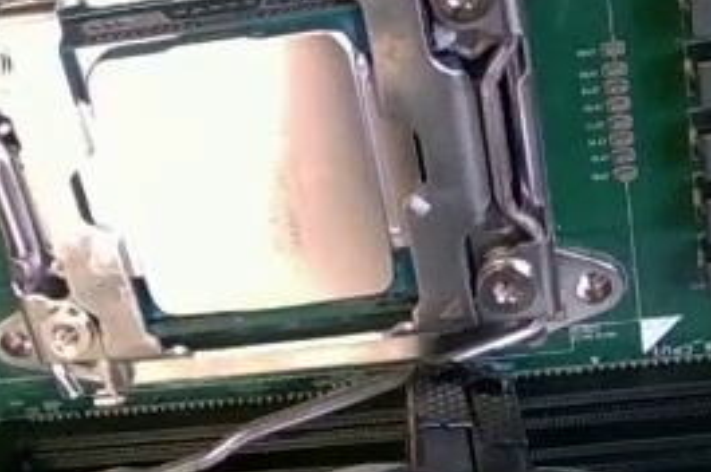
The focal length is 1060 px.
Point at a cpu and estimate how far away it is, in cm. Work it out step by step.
Pixel: (248, 172)
Endpoints: (90, 196), (375, 156)
Size in the image = √((375 − 90)² + (196 − 156)²) = 288 px
Physical size ≈ 4.3 cm
Distance from the camera = focal length × physical size ÷ size in the image = 1060 × 4.3 ÷ 288 = 15.8 cm
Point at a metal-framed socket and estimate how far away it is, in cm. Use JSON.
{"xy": [457, 12], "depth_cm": 14.1}
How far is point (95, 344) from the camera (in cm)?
16.9
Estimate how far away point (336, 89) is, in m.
0.145
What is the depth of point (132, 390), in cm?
17.7
